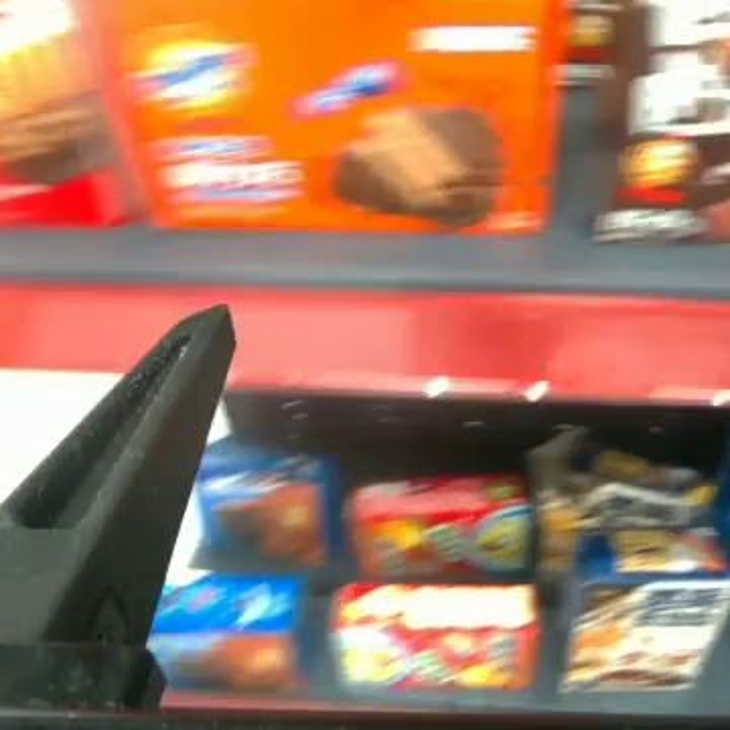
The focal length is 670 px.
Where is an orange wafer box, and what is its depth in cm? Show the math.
Pixel: (337, 114)
Endpoints: (120, 116), (554, 116)
Size in the image = 554 − 120 = 434 px
Physical size ≈ 18.0 cm
Distance from the camera = focal length × physical size ÷ size in the image = 670 × 18.0 ÷ 434 = 27.8 cm
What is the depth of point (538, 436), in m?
0.590
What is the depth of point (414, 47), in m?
0.255
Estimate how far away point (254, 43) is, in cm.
25.8
